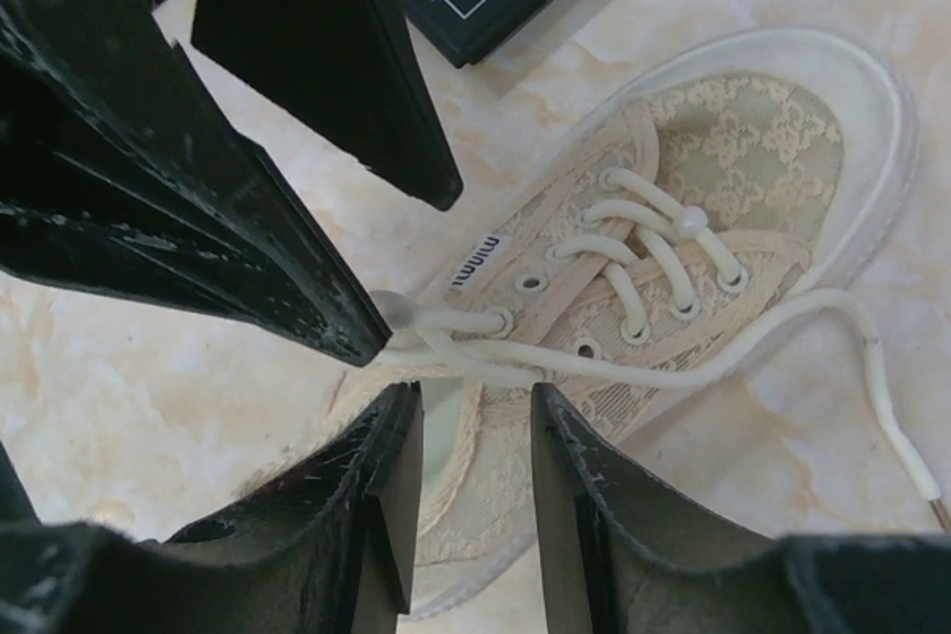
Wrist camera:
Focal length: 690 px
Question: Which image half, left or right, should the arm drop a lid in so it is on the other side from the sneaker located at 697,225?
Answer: left

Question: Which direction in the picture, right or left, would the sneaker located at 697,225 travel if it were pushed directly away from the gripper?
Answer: right

